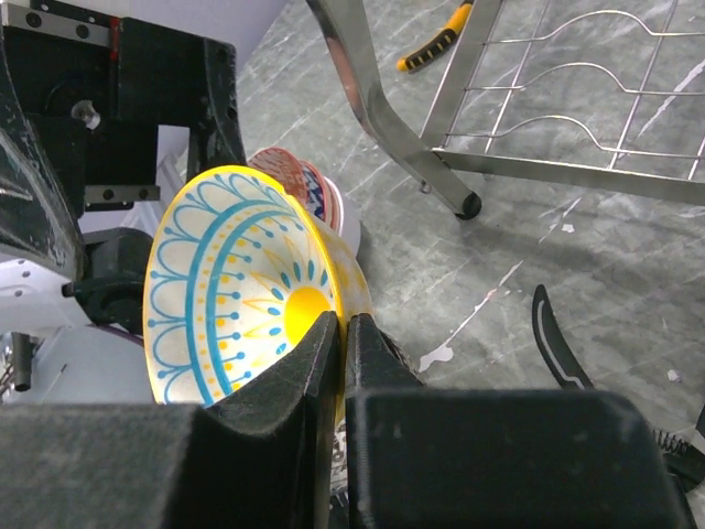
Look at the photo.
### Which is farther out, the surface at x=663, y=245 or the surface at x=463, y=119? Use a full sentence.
Of the surface at x=663, y=245 and the surface at x=463, y=119, the more remote from the camera is the surface at x=463, y=119.

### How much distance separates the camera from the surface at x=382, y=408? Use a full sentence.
Measured from the camera, the surface at x=382, y=408 is 0.034 m away.

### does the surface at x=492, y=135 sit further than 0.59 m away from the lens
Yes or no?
No.

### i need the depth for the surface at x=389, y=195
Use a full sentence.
Judging by eye, the surface at x=389, y=195 is 0.436 m from the camera.

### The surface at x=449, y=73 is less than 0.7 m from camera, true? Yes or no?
Yes.

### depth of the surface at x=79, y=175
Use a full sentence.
The camera sees the surface at x=79, y=175 at a depth of 0.235 m.

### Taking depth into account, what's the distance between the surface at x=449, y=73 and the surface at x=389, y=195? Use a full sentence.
In the real scene, the surface at x=449, y=73 and the surface at x=389, y=195 are separated by 0.130 m, point to point.

